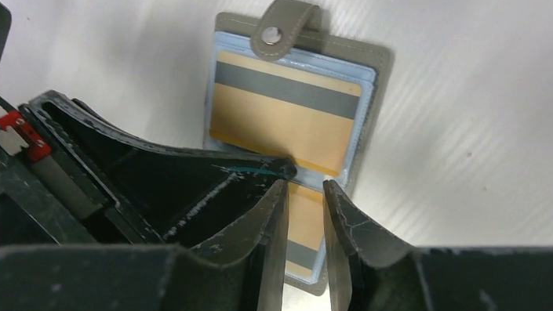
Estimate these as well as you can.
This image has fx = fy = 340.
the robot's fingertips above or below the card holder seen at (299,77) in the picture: below
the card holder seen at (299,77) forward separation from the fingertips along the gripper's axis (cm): 7.0
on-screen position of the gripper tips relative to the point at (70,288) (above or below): above
